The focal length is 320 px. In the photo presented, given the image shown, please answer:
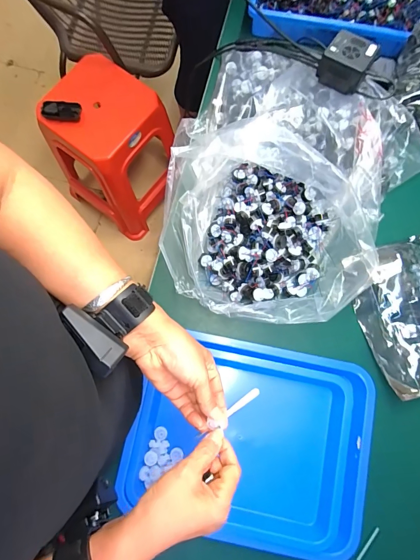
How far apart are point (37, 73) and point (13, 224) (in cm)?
184.4

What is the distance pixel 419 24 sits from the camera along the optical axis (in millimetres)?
630

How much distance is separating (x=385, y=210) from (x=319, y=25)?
1.399 ft

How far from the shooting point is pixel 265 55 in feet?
2.062

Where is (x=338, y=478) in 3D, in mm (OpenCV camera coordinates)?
(208, 321, 518)

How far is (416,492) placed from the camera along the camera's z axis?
55.0cm

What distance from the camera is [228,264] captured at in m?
0.535

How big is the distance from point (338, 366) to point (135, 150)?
85.1 centimetres

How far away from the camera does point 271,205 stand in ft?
1.817

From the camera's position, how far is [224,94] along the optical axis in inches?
24.54

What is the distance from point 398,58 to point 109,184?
0.852 metres

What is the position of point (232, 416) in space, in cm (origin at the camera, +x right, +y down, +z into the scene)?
(3.8, 23.0, 53.8)

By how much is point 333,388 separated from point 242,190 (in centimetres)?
37.7

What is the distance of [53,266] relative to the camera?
29.3 cm

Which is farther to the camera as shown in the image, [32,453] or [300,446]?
[300,446]

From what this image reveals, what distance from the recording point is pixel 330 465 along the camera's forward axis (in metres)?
0.529

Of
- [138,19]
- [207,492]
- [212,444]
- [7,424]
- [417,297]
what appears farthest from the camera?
[138,19]

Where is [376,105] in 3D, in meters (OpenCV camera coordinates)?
(0.286, -0.299, 0.568)

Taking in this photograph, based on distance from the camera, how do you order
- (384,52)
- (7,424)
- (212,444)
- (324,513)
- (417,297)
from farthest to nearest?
(384,52) → (417,297) → (324,513) → (212,444) → (7,424)

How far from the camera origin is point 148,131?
1011mm

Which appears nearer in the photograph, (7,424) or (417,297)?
(7,424)

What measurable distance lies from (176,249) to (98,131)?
1.994 feet

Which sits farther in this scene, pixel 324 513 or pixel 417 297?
pixel 417 297
